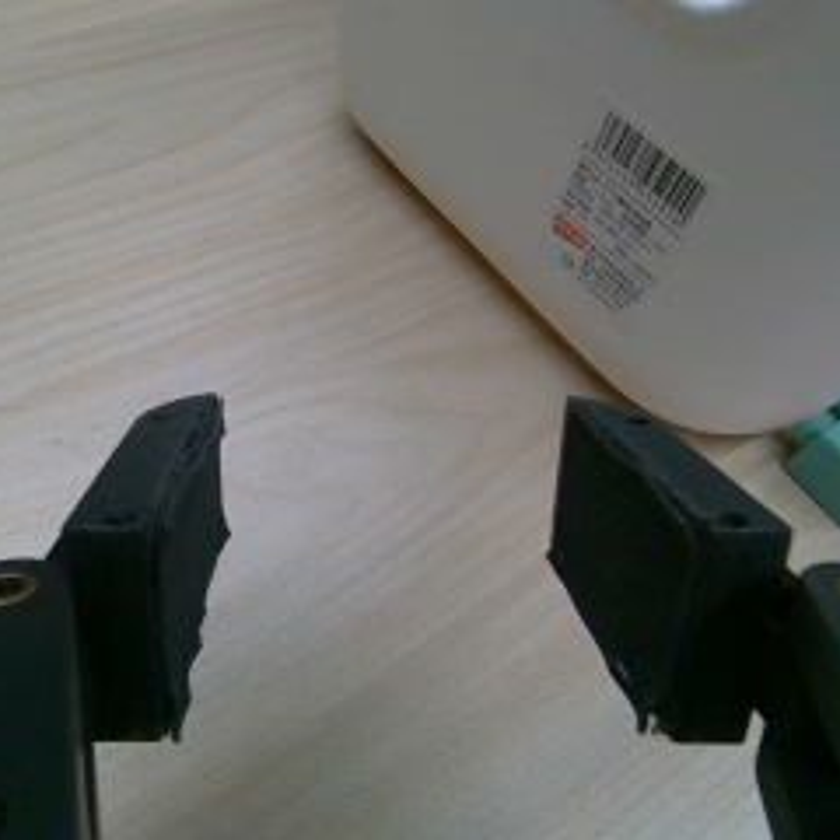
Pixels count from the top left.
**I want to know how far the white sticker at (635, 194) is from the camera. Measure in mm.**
Around 144 mm

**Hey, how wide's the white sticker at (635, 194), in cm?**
Around 2.5 cm

